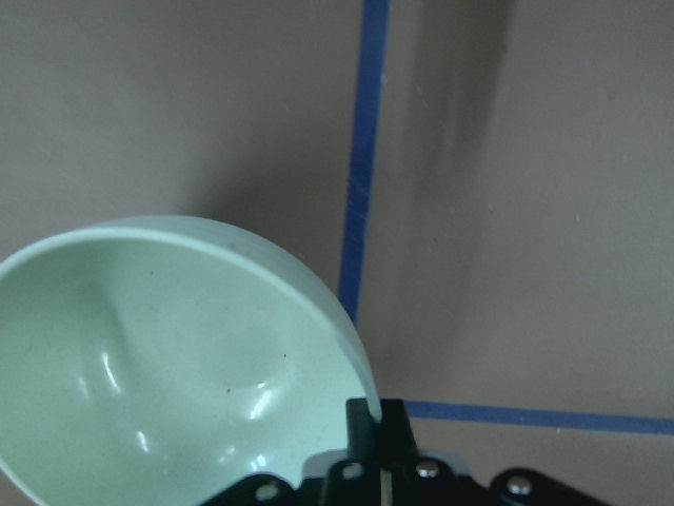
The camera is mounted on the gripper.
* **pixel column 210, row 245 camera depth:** 14 centimetres
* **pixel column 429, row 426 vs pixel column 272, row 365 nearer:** pixel column 272, row 365
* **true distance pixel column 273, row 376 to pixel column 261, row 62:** 13 centimetres
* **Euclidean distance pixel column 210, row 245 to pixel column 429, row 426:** 17 centimetres
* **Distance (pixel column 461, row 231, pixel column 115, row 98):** 16 centimetres
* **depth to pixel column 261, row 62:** 20 centimetres
